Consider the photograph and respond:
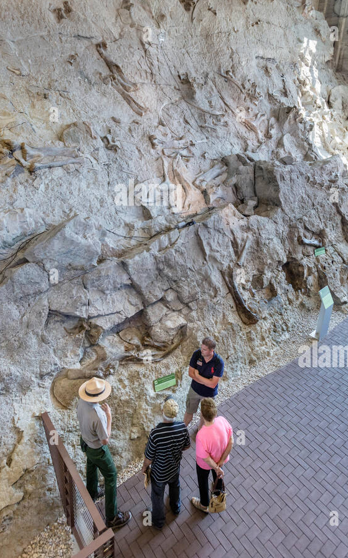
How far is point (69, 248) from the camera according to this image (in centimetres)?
584

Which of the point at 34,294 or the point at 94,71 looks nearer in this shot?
the point at 34,294

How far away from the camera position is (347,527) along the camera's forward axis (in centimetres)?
482

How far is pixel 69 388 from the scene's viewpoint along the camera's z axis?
5.49 metres

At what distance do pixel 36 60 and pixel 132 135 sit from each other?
2606 mm

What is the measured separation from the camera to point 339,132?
14.9 metres

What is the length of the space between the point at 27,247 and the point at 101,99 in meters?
4.47

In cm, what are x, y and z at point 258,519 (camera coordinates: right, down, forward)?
(90, 258, 481)

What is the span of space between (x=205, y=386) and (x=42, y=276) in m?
2.68

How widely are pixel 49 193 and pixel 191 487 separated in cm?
487

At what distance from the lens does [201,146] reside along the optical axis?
32.1 ft

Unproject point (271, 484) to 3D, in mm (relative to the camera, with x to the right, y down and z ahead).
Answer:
(1142, 2398, 5189)

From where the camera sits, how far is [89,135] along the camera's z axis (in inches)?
305

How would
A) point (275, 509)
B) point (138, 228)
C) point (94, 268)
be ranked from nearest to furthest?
point (275, 509) < point (94, 268) < point (138, 228)

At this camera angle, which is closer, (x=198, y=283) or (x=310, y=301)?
(x=198, y=283)

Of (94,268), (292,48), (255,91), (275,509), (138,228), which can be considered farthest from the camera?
(292,48)

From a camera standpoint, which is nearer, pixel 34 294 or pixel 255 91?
pixel 34 294

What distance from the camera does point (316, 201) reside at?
9.29 metres

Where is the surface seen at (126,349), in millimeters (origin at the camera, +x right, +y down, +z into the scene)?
(-742, 1037, 6210)

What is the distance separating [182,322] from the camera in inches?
262

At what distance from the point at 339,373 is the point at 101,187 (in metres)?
5.33

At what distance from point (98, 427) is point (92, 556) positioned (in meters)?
0.96

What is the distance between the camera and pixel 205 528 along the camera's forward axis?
183 inches
